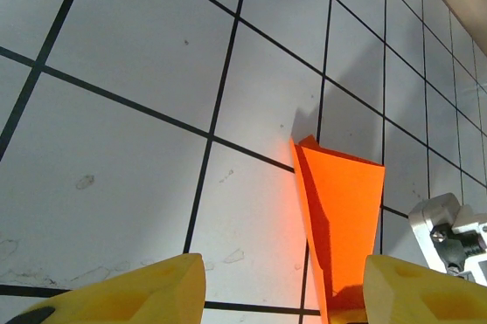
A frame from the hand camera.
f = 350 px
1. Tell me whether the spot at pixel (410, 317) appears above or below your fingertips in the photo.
In the photo, the spot at pixel (410, 317) is below the fingertips.
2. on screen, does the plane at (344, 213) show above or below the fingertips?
The plane at (344, 213) appears above the fingertips in the image.
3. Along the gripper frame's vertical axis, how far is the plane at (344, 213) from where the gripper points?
Go 9.9 cm down.
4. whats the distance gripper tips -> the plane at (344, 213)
It measures 19.0 cm.
